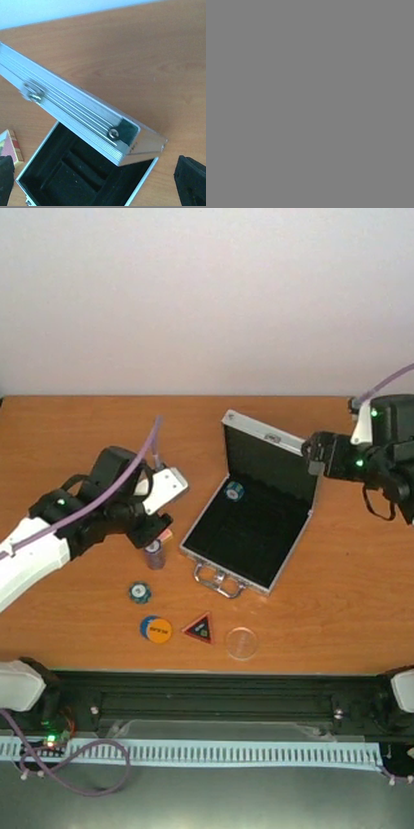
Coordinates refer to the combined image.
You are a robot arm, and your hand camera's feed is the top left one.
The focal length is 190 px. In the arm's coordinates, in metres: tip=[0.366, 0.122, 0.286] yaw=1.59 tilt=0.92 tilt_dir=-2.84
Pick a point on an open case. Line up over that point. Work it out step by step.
Open case: at (78, 111)
Where the gripper would land: (146, 179)
Offset right in the image ≈ -0.026 m
Offset up in the image ≈ 0.045 m
Image right, in the arm's axes = (cos(yaw), sin(yaw)) = (cos(1.59), sin(1.59)) = (-0.019, 1.000)
Image up, in the arm's axes = (-sin(yaw), cos(yaw)) = (-1.000, -0.019)
Move = offset right · image right + offset up · image up = -0.026 · (-0.019, 1.000) + 0.045 · (-1.000, -0.019) = (-0.045, -0.027) m
Goal = tip + move = (0.366, 0.122) + (-0.045, -0.027) = (0.321, 0.095) m
Distance to move = √((-0.045)² + (-0.027)²) = 0.052 m
Lined up to begin with (within 0.02 m)? 0.052 ≥ 0.02, so no
